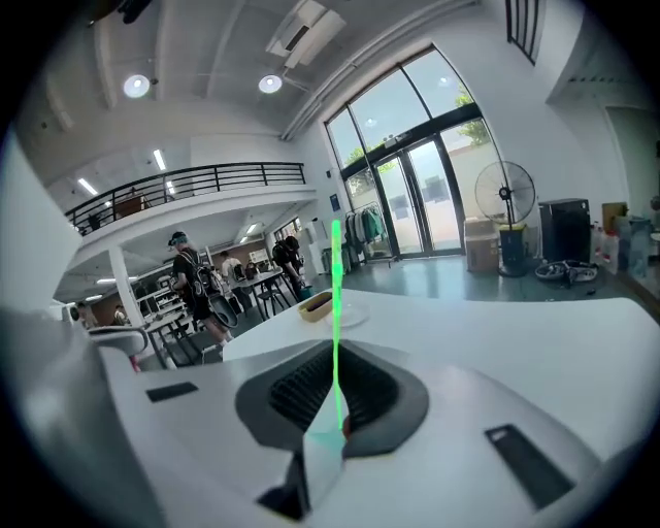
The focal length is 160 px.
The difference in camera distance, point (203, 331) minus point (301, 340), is 2.3 metres.
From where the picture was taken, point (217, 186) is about 3.1 metres away.
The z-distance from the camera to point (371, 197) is 3.8 metres.
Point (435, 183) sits 2.7 metres from the camera.
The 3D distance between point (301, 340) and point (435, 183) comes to 3.6 metres.
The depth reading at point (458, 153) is 2.1 metres.
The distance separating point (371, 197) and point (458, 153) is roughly 2.2 metres.
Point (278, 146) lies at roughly 4.3 metres from the camera.
